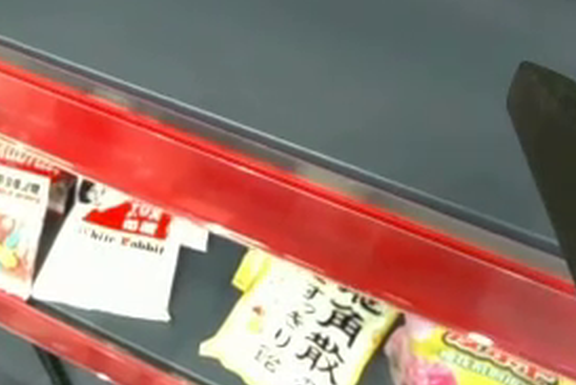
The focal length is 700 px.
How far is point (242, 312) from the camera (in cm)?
64.0
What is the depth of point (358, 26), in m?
0.319
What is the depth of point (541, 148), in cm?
11.4
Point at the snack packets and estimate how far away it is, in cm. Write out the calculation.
Pixel: (318, 329)
Edge pixels: (236, 302), (361, 376)
Size in pixels = √((361 − 236)² + (376 − 302)²) = 145 px
Physical size ≈ 12.6 cm
Depth = focal length × physical size / size in pixels = 700 × 12.6 / 145 = 60.8 cm
